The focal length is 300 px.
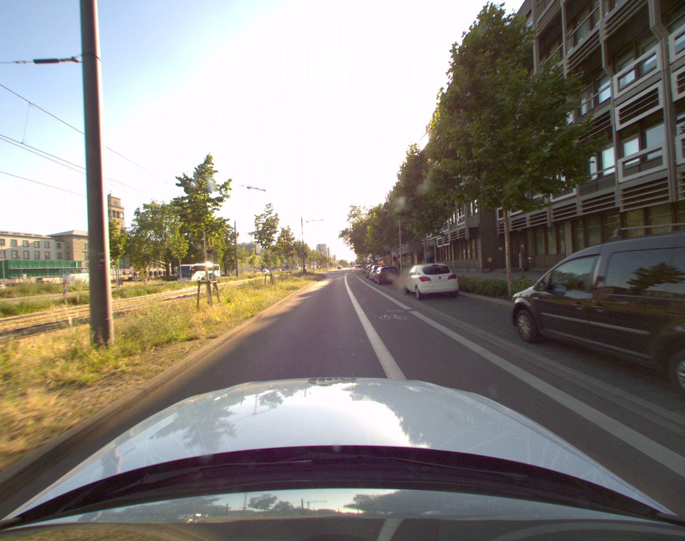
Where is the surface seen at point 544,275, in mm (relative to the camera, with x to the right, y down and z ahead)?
(3499, 86, 5399)

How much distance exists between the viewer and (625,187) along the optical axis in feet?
48.2

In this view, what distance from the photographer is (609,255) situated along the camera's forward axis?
403cm

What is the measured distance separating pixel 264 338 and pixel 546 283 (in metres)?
5.56

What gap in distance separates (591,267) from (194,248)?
2921 inches

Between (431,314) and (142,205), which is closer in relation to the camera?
(431,314)

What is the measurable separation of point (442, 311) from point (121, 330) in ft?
28.6

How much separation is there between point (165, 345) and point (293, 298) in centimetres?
944

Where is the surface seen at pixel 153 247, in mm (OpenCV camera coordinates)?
(-47719, -5753, 72754)

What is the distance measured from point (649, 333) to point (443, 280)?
898 centimetres

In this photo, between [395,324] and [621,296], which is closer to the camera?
[621,296]

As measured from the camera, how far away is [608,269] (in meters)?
4.08

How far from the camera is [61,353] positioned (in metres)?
5.65

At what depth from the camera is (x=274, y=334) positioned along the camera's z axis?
270 inches

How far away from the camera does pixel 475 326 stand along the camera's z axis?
741 centimetres

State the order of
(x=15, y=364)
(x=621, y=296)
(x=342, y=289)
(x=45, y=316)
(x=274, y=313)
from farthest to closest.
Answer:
1. (x=342, y=289)
2. (x=45, y=316)
3. (x=274, y=313)
4. (x=15, y=364)
5. (x=621, y=296)

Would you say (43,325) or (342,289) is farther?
(342,289)

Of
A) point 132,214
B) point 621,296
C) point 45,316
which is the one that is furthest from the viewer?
point 132,214

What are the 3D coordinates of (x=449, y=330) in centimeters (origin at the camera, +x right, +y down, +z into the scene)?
(248, 138, 716)

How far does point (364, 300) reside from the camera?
13.5 meters

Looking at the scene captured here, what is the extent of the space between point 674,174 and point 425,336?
13.9 m

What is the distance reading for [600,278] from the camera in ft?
14.1

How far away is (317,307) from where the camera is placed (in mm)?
11751
